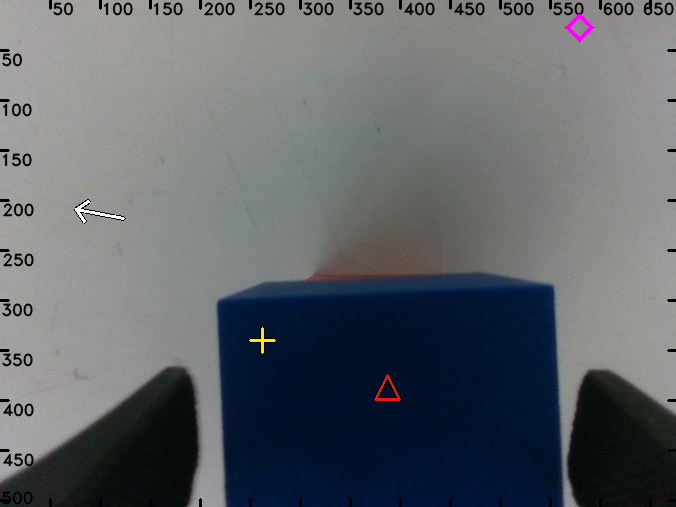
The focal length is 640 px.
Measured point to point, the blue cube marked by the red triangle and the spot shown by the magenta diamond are 6.9 in apart.
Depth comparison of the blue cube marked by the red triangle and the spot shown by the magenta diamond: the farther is the spot shown by the magenta diamond.
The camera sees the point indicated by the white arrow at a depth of 9.4 in.
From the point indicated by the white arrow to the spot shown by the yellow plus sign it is 5.6 in.
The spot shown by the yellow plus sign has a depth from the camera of 5.0 in.
